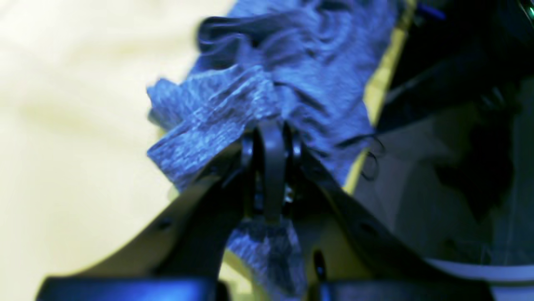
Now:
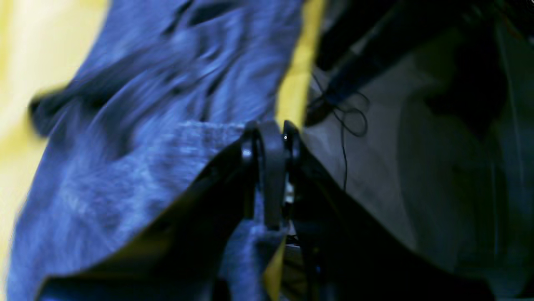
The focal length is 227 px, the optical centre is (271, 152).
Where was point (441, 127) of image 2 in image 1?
[444, 196]
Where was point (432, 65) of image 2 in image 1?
[448, 137]
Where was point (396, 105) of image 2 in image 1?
[408, 162]
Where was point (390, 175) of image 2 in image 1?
[387, 226]
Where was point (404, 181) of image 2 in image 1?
[399, 235]
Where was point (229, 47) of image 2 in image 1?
[341, 36]
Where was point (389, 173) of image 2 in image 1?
[386, 223]
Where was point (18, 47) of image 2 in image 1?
out of view
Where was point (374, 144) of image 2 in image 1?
[380, 191]
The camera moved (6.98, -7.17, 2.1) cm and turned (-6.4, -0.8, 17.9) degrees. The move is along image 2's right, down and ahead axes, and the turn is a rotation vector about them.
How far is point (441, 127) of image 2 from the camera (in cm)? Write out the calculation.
Same point in image 1: (444, 196)
Lens distortion: small
Without the rotation = (444, 196) rotated by (6.4, 0.8, -17.9) degrees = (450, 115)
Parallax in y = 115 - 127 = -12 px
Pixels from centre = 115 - 152 = -37 px
Depth = (focal length * move down - pixels from centre * move ahead) / parallax = (227 * (-7.17) - (-37) * 2.1) / (-12) = (-1627.59 - (-77.7)) / (-12) = -1549.89 / (-12) = 129.2 cm
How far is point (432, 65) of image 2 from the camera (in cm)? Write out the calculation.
Same point in image 1: (448, 137)
Lens distortion: small
Without the rotation = (448, 137) rotated by (6.4, 0.8, -17.9) degrees = (440, 55)
Parallax in y = 55 - 65 = -10 px
Pixels from centre = 55 - 152 = -97 px
Depth = (focal length * move down - pixels from centre * move ahead) / parallax = (227 * (-7.17) - (-97) * 2.1) / (-10) = (-1627.59 - (-203.7)) / (-10) = -1423.89 / (-10) = 142.4 cm
